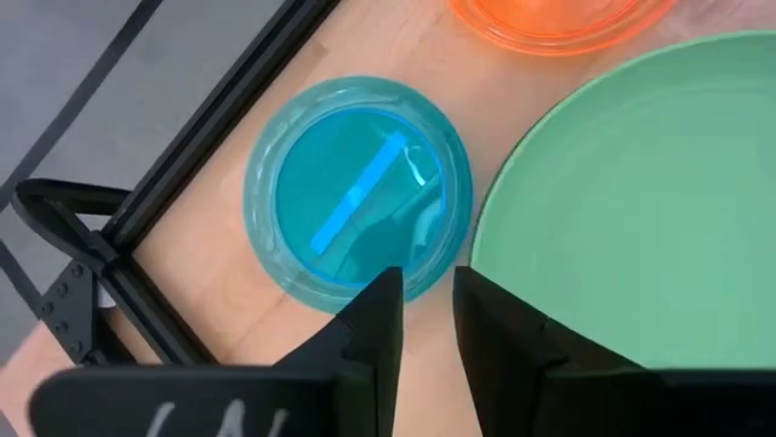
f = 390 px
- would the gripper's fingertips end up beyond the large light green plate seen at column 631, row 208 after going 8 in forward? Write 1 for yes and 0 for no.
= 1
- For the gripper to line itself up with the large light green plate seen at column 631, row 208, does it need to move left or right?
= right
- From the camera's perspective, does the hand sit right or left of the small translucent blue plate seen at column 358, row 188?
= right
- Does a forward move of 9 in take the gripper's fingertips past the small translucent blue plate seen at column 358, row 188? Write 1 for yes and 0 for no.
= 1
